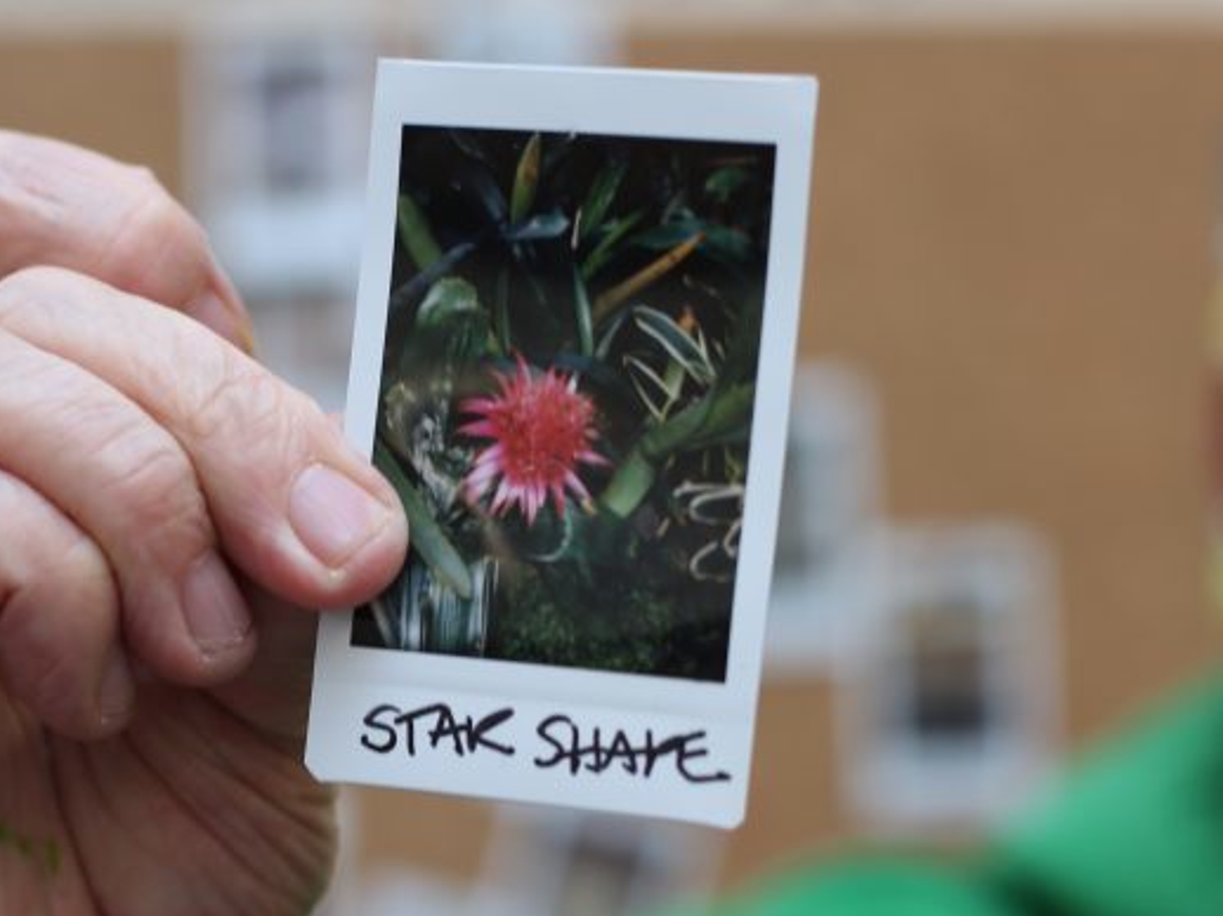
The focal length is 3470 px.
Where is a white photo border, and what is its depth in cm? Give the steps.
Pixel: (537, 697)
Endpoints: (530, 799), (624, 74)
Size in pixels = sqrt((624 - 530)^2 + (799 - 74)^2) = 731 px
True size: about 8.6 cm
Depth = focal length * true size / size in pixels = 3470 * 8.6 / 731 = 40.8 cm
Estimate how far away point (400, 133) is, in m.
0.415
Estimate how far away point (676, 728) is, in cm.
40.5
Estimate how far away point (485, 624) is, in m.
0.411
